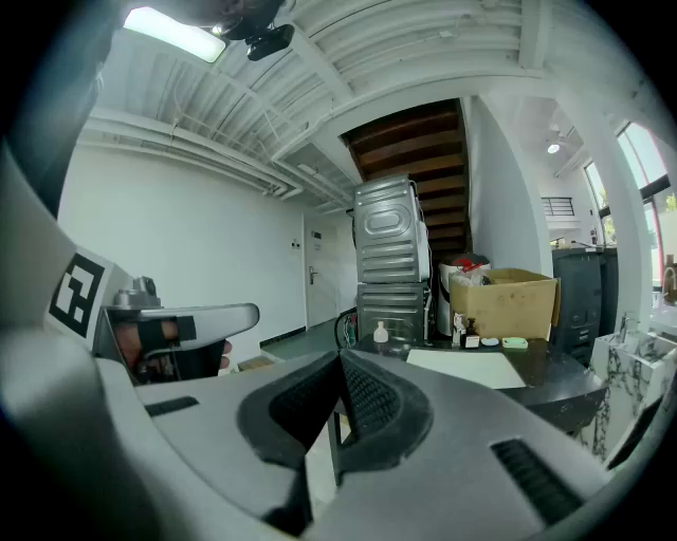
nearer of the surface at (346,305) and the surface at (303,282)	the surface at (303,282)
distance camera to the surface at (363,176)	1.85 m
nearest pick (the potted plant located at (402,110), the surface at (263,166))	not visible
